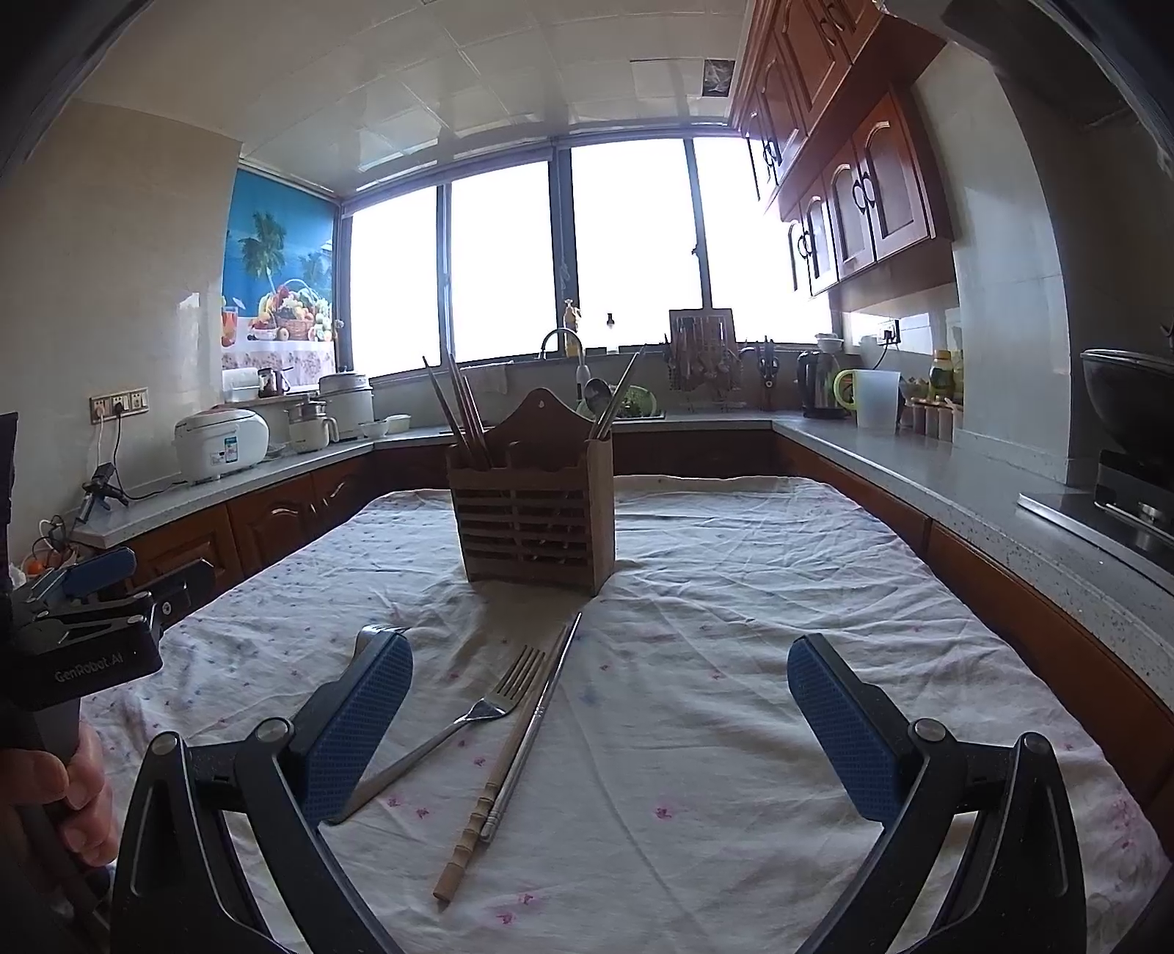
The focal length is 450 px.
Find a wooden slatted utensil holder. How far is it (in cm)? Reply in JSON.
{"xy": [536, 518], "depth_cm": 40.4}
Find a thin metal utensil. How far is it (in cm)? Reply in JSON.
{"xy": [511, 687], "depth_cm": 27.5}
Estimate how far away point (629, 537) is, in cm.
54.4
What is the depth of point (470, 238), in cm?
203.4
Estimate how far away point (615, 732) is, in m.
0.231
